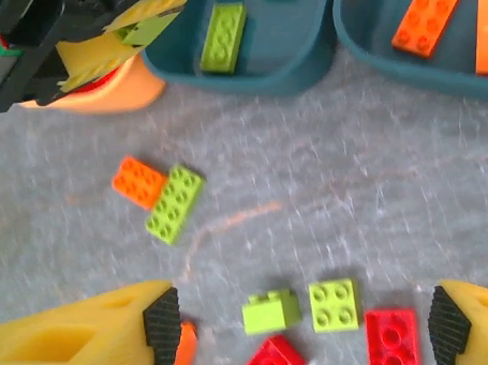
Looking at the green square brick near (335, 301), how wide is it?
3.5 cm or so.
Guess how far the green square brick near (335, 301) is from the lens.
I'd estimate 28.8 cm.
